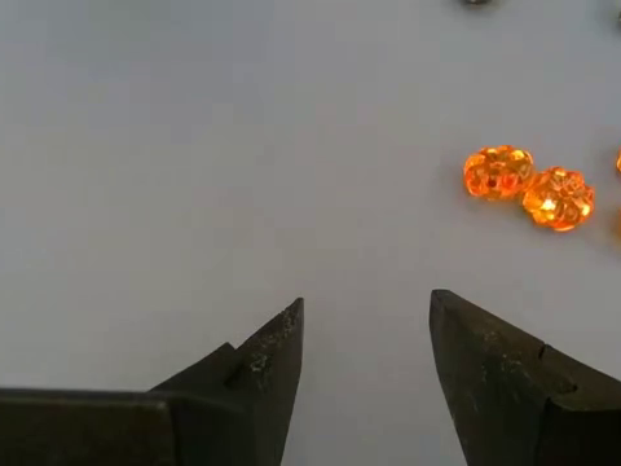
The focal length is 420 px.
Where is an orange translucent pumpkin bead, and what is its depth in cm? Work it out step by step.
Pixel: (498, 170)
Endpoints: (463, 176), (534, 169)
Apparent span = √((534 − 463)² + (176 − 169)²) = 71 px
Real span ≈ 2.7 cm
Depth = focal length × real span / apparent span = 420 × 2.7 / 71 = 16.0 cm
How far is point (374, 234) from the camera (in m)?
0.160
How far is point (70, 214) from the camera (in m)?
0.156
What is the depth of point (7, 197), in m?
0.157
